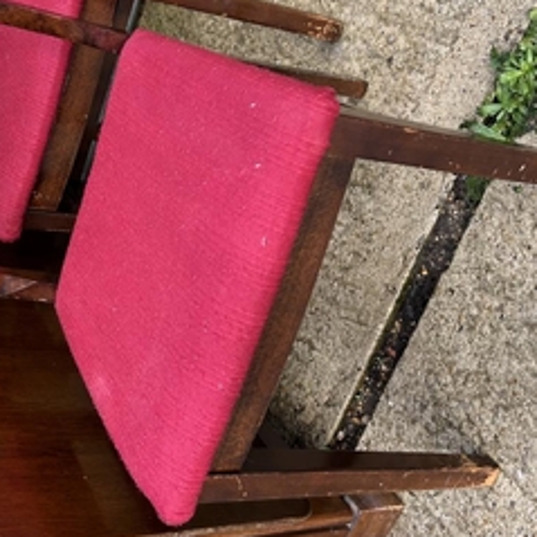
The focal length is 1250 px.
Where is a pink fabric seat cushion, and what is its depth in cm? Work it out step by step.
Position in the image: (183, 252)
Endpoints: (160, 517), (219, 55)
Size in pixels = √((219 − 160)² + (517 − 55)²) = 466 px
Actual size ≈ 42.0 cm
Depth = focal length × actual size / size in pixels = 1250 × 42.0 / 466 = 112.7 cm
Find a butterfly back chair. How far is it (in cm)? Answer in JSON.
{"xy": [162, 246], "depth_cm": 115.3}
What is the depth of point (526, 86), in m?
1.338
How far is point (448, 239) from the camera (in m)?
1.421
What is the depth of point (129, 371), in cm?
118.2
